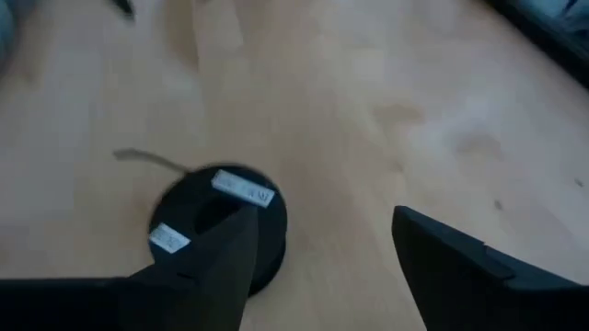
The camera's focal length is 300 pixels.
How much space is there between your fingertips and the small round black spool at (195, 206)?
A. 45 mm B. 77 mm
B
